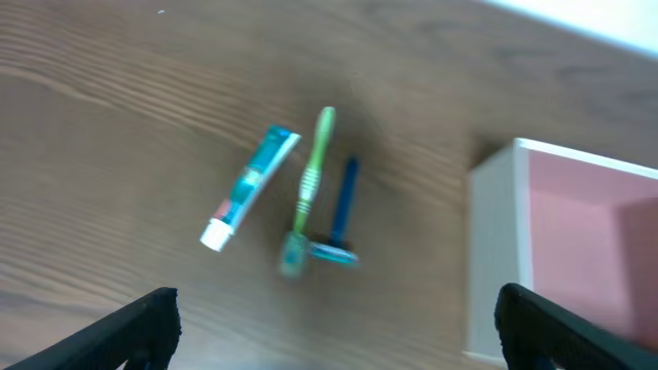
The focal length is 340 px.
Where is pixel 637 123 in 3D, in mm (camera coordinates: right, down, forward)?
(430, -87, 463)

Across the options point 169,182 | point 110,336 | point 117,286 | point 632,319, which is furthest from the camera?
point 632,319

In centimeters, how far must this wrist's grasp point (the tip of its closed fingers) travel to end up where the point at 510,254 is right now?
24.3

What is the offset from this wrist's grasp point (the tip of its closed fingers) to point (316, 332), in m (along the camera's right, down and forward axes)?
(-0.013, 0.101, 0.210)

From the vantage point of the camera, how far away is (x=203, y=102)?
1.190 feet

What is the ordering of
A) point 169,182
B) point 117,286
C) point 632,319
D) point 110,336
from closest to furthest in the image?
point 110,336 → point 117,286 → point 169,182 → point 632,319

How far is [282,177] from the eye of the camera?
34.9cm

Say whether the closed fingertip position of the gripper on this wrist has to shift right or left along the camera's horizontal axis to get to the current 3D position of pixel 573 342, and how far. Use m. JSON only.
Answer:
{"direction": "right", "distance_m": 0.048}

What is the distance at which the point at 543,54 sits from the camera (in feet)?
1.568

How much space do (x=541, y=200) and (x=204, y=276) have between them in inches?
14.77

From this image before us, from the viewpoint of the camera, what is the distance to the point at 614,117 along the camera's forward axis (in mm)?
459

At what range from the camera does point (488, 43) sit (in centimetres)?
46.8

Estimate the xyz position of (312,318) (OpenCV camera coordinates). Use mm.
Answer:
(-18, 123, 308)

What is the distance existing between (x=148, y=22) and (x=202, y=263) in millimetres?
290

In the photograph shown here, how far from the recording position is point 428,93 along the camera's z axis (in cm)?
41.8

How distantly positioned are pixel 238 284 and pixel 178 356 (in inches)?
2.93

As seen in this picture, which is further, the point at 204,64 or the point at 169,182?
the point at 204,64

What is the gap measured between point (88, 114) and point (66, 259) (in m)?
0.146

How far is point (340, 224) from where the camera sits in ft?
1.118

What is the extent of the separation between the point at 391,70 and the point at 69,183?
14.55 inches

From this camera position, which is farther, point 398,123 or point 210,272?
point 398,123

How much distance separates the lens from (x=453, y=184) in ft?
1.246

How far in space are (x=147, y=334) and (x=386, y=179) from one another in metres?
0.307

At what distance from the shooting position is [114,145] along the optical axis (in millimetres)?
331

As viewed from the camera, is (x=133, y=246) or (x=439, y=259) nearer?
(x=133, y=246)

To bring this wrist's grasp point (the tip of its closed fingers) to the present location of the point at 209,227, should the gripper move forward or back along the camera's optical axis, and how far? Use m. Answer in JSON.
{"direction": "forward", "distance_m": 0.211}

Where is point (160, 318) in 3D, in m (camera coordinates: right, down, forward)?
(-0.046, 0.036, 0.090)
